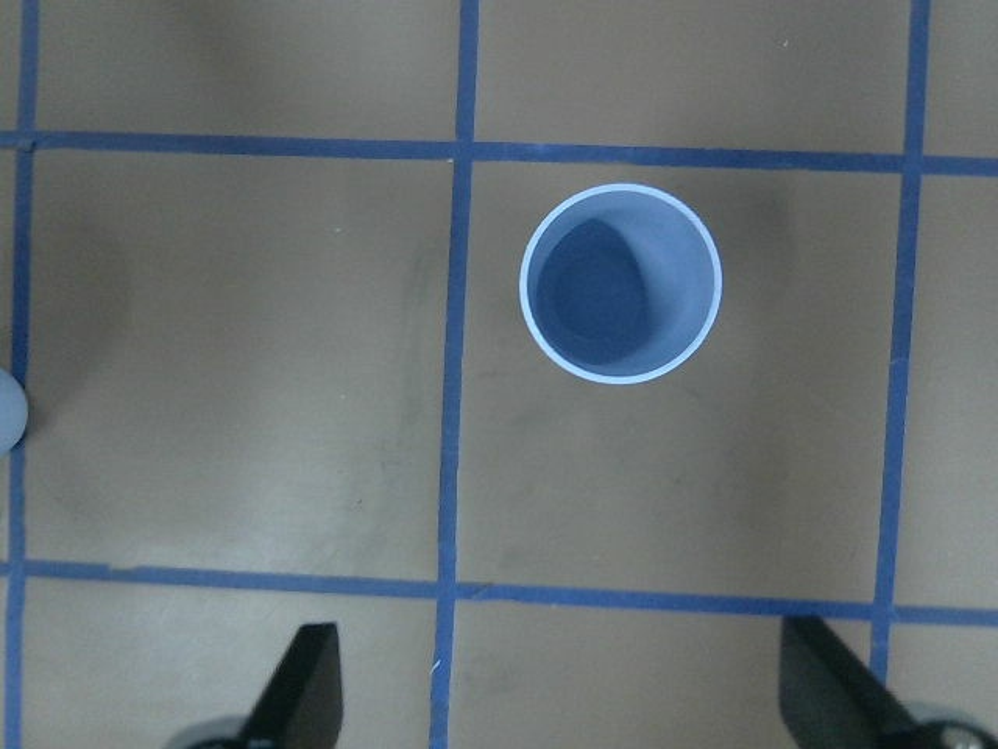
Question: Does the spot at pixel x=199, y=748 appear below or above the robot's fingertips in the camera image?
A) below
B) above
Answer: A

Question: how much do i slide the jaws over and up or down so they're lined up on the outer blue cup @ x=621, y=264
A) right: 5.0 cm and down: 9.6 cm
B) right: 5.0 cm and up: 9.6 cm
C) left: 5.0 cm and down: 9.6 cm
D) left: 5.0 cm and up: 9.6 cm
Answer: B

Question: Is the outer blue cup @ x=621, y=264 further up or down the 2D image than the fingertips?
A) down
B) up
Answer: B

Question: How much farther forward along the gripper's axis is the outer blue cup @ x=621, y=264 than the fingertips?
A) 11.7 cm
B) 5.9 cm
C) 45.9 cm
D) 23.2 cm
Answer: D

